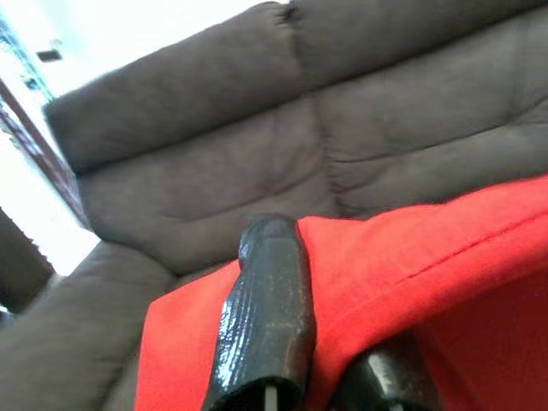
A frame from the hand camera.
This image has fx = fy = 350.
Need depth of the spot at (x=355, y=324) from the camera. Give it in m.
0.055 m.

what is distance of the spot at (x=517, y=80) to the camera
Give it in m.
0.676 m.

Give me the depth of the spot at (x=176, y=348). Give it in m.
0.093 m.

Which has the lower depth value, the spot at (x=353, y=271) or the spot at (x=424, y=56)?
The spot at (x=353, y=271).

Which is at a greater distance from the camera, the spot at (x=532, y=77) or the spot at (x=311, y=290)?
The spot at (x=532, y=77).

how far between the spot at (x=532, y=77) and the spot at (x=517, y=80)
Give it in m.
0.023 m.

